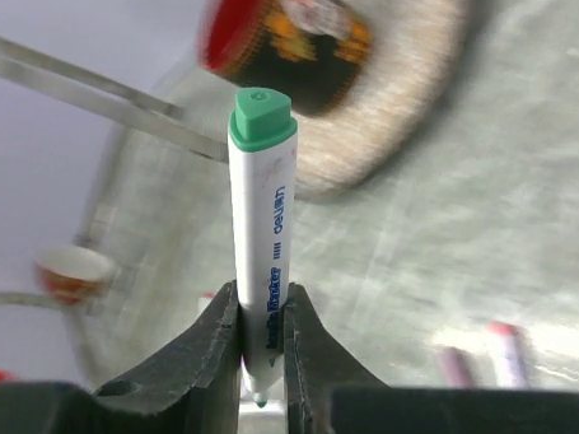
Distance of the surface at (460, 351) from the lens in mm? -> 295 millimetres
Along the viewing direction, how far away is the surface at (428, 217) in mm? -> 342 millimetres
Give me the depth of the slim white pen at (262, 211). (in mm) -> 103 millimetres
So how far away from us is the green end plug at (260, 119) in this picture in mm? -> 90 millimetres
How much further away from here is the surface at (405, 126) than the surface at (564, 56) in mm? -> 68 millimetres
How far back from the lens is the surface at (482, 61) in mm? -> 341 millimetres
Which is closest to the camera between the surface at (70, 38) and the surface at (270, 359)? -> the surface at (270, 359)
